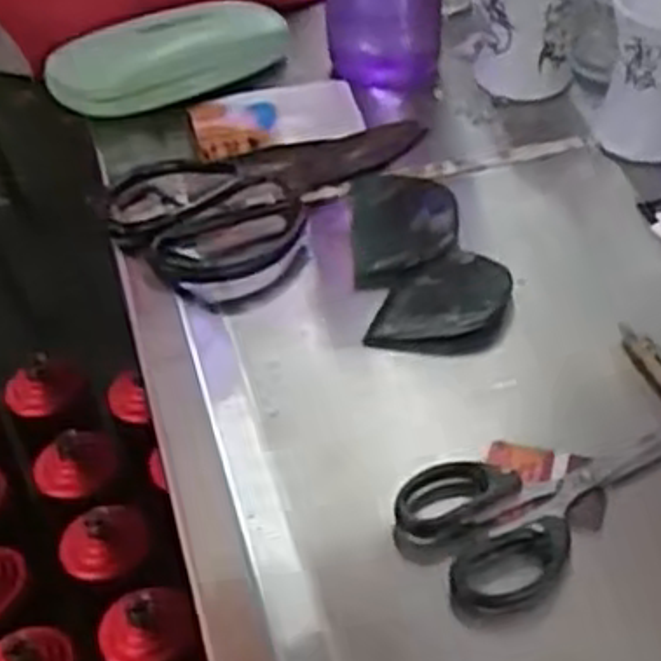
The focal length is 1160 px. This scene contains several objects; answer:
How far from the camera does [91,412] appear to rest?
1099mm

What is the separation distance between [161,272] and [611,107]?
0.876 feet

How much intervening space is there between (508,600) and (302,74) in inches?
16.20

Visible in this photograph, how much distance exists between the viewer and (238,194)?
2.032ft

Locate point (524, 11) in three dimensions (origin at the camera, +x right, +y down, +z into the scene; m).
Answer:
(0.112, -0.183, 0.670)

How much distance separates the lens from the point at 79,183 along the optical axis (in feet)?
5.693

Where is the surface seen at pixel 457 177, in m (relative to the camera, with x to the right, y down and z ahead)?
(0.071, -0.085, 0.642)

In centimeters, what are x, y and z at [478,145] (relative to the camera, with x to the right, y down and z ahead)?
(8.4, -10.5, 65.8)

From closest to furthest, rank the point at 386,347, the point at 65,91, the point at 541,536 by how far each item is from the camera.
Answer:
the point at 541,536 → the point at 386,347 → the point at 65,91

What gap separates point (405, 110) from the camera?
0.683 metres

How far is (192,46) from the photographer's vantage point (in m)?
0.695

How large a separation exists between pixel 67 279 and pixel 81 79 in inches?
42.45

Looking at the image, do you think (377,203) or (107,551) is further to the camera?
(107,551)

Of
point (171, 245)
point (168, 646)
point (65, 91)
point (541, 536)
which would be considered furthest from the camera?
point (168, 646)

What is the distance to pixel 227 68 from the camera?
0.704 metres

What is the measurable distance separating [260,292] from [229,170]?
10.0 cm

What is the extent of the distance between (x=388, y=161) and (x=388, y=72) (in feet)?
0.351

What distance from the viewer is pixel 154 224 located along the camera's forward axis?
1.978ft

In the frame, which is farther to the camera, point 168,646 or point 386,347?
point 168,646

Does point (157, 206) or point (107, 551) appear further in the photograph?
point (107, 551)

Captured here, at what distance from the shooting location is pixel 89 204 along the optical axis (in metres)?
1.712

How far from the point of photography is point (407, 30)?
2.374ft
